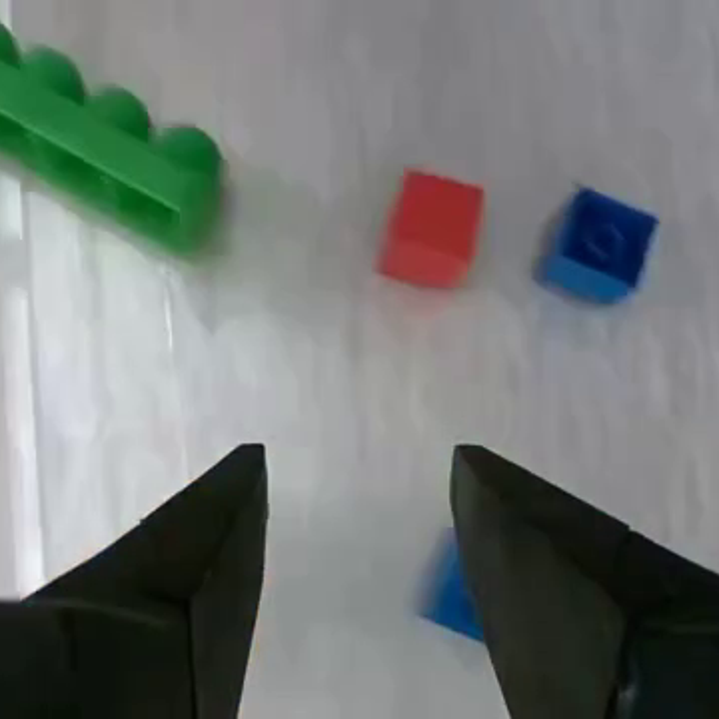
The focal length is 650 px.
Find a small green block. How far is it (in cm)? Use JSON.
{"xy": [2, 92], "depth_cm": 22.9}
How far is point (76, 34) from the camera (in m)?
0.28
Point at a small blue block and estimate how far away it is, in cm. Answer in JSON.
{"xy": [592, 266], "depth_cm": 23.2}
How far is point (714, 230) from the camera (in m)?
0.27
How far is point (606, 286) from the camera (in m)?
0.24
